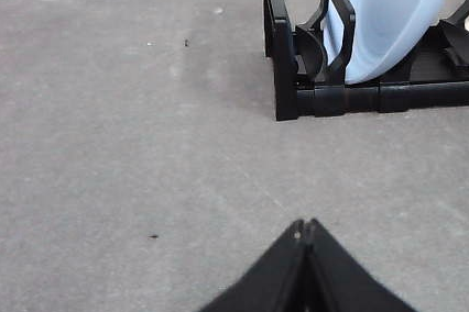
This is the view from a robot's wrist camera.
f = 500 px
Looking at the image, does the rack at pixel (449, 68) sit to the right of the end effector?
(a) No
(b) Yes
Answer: (b) Yes
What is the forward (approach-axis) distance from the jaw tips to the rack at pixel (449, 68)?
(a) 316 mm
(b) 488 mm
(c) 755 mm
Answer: (a) 316 mm
